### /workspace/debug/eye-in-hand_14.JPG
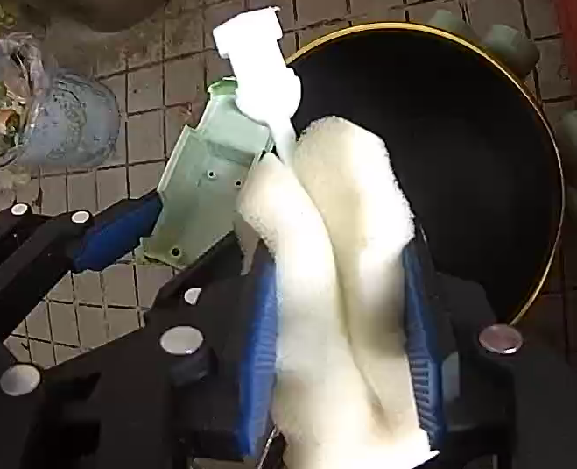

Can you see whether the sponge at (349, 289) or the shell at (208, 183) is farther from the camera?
The shell

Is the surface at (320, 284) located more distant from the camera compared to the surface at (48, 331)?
No

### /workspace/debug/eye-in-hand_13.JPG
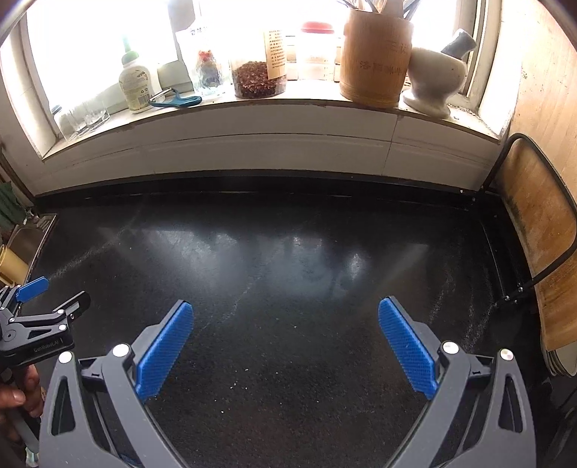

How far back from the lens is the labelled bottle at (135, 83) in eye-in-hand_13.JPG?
27.0 centimeters

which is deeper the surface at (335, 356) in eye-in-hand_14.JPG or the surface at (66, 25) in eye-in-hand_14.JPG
The surface at (66, 25) in eye-in-hand_14.JPG

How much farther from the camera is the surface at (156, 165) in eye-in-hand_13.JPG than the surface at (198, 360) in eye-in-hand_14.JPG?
30.8 centimeters

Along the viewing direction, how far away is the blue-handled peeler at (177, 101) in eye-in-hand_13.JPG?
30.0 centimeters

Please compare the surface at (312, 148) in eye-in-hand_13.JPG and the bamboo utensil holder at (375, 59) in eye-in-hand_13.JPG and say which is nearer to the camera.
The bamboo utensil holder at (375, 59) in eye-in-hand_13.JPG

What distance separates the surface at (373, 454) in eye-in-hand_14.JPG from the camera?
11.4 centimeters

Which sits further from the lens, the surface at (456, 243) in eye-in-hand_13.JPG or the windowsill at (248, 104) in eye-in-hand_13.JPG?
The surface at (456, 243) in eye-in-hand_13.JPG

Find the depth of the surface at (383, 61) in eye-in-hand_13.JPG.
20.5 centimeters

